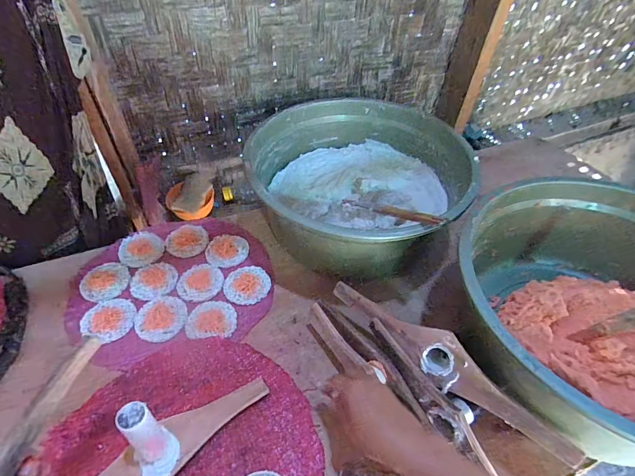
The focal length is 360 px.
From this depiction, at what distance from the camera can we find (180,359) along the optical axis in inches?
21.65

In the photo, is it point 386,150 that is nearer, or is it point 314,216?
point 314,216

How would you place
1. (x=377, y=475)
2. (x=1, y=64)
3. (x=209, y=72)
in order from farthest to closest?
(x=209, y=72)
(x=1, y=64)
(x=377, y=475)

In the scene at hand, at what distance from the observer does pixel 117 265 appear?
26.63 inches

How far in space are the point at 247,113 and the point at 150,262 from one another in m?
0.404

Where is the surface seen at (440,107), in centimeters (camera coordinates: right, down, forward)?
(34.7, -36.7, 102.3)

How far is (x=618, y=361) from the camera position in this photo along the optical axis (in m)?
0.464

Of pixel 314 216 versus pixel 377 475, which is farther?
pixel 314 216

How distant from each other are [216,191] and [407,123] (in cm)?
48.9

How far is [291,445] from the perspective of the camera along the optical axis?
47.5 centimetres

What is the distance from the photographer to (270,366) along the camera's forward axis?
21.60 inches

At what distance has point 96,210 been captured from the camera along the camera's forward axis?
2.244ft

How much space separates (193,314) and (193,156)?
42.8 cm

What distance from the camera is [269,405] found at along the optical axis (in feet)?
1.669

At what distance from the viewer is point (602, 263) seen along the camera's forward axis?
2.199 feet

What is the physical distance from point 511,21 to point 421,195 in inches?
23.20

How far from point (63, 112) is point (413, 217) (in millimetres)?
571

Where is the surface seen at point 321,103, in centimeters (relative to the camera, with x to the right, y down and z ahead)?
(0.9, -28.8, 77.7)

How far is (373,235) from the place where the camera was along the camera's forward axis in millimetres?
541

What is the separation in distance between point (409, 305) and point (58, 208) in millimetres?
671

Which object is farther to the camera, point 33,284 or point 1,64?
point 33,284

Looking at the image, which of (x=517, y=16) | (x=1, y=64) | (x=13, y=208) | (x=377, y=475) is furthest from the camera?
(x=517, y=16)

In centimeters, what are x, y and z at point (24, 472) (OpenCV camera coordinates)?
(-25.2, 20.3, 31.3)
